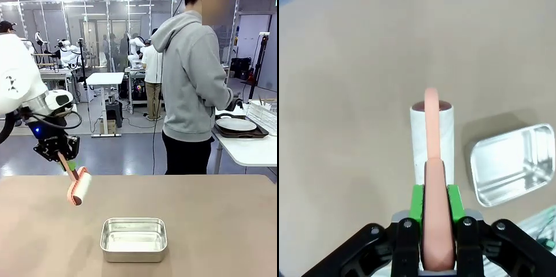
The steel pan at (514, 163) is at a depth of 16.2in.
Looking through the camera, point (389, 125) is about 14.4in away.
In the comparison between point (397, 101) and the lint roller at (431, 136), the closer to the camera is the lint roller at (431, 136).
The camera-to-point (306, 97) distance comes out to 13.3in.
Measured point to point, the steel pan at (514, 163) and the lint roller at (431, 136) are 12.8in apart.
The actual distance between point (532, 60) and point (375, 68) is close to 12.7in.
